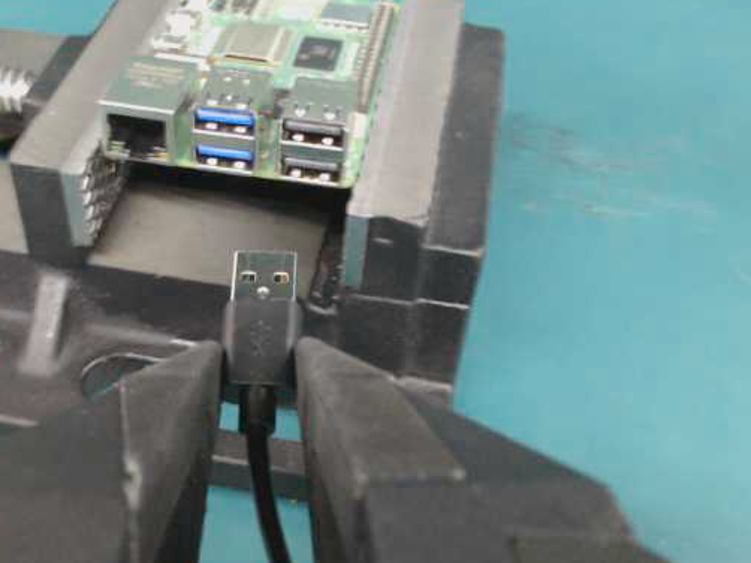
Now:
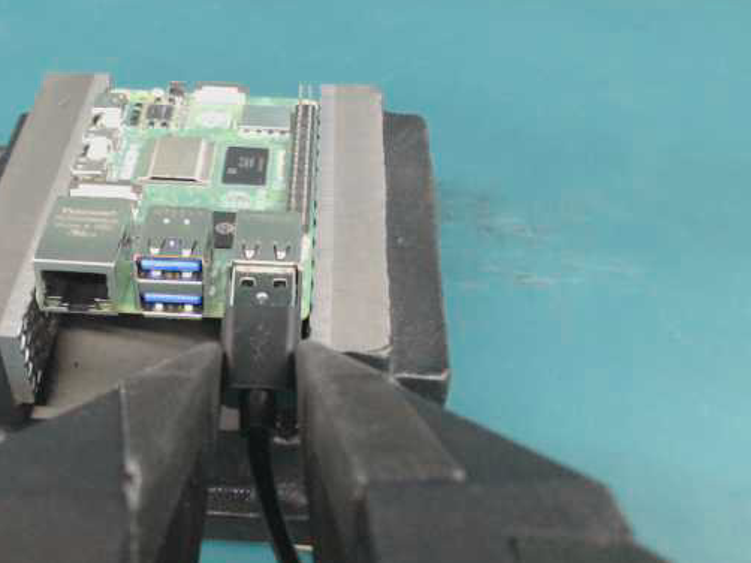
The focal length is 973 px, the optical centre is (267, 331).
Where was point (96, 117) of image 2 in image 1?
[184, 2]
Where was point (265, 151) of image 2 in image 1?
[339, 43]
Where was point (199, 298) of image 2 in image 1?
[250, 155]
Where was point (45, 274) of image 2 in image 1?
[111, 119]
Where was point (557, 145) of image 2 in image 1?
[647, 90]
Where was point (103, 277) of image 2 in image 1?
[163, 125]
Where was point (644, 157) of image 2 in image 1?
[736, 108]
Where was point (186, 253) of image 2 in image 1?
[241, 107]
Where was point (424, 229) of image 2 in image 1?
[483, 127]
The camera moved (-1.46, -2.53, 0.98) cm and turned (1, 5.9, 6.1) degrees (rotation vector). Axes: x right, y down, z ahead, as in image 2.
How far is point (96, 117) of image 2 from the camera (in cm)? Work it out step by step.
In image 1: (184, 2)
Lens distortion: small
Corrected for the turn = (184, 2) rotated by (-1, -5.9, -6.1) degrees = (49, 32)
Disparity in y = 32 - 117 = -85 px
Pixels from centre = 32 - 331 = -299 px
Depth = (focal length * move down - pixels from centre * move ahead) / disparity = (973 * (-2.53) - (-299) * 0.98) / (-85) = (-2461.69 - (-293.02)) / (-85) = -2168.67 / (-85) = 25.5 cm
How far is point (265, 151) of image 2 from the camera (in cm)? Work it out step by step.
In image 1: (339, 43)
Lens distortion: small
Corrected for the turn = (339, 43) rotated by (-1, -5.9, -6.1) degrees = (209, 61)
Disparity in y = 61 - 151 = -90 px
Pixels from centre = 61 - 331 = -270 px
Depth = (focal length * move down - pixels from centre * move ahead) / disparity = (973 * (-2.53) - (-270) * 0.98) / (-90) = (-2461.69 - (-264.6)) / (-90) = -2197.09 / (-90) = 24.4 cm
